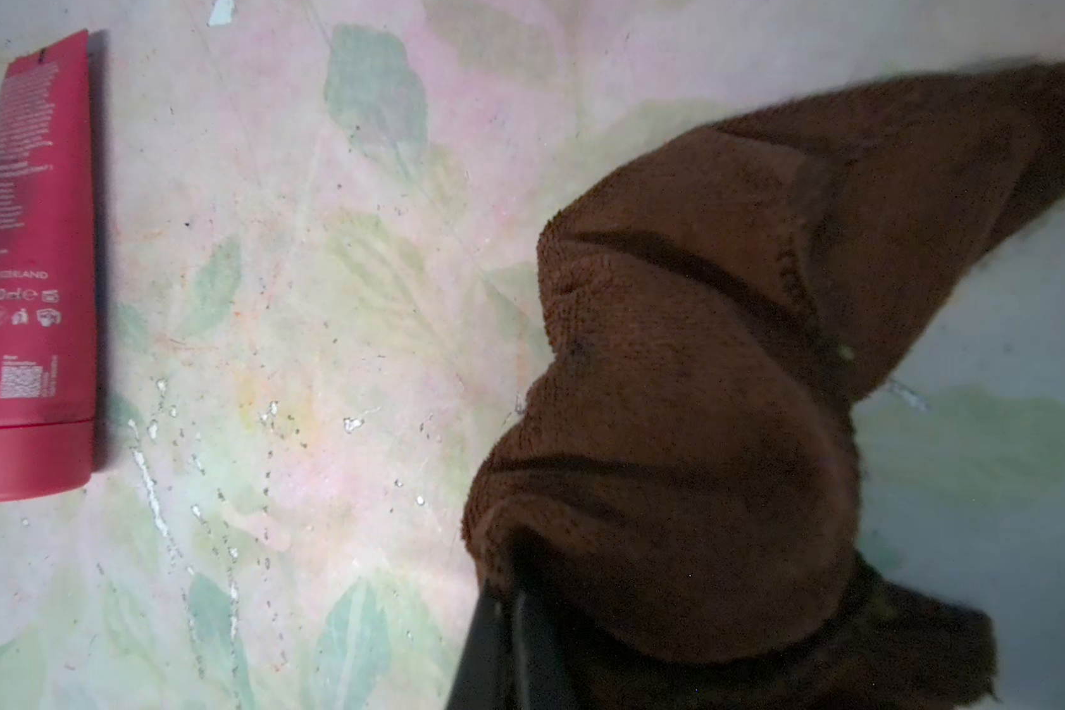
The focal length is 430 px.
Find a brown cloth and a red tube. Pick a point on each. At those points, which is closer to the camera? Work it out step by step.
Brown cloth: at (753, 268), depth ≈ 9.7 cm
Red tube: at (35, 323), depth ≈ 14.5 cm
Depths: 9.7 < 14.5
Closer: brown cloth
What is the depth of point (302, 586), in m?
0.145
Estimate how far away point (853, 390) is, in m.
0.095
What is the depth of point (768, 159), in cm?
9.6
